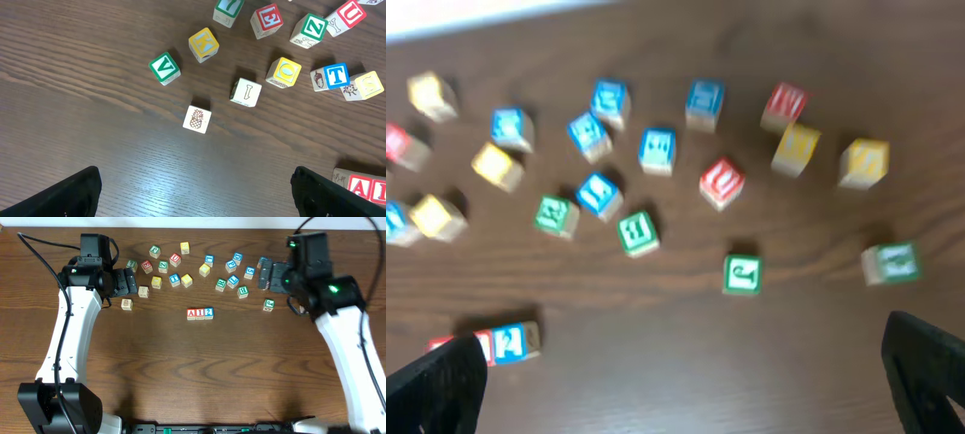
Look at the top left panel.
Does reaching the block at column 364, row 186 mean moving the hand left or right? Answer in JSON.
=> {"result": "right"}
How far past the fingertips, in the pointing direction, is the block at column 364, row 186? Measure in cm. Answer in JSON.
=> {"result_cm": 11.1}
